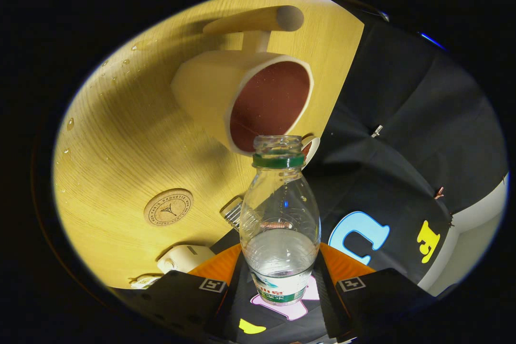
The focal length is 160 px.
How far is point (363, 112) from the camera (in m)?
0.818
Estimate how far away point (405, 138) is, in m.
0.728
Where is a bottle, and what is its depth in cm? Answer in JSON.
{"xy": [279, 219], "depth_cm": 9.2}
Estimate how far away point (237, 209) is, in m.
0.359
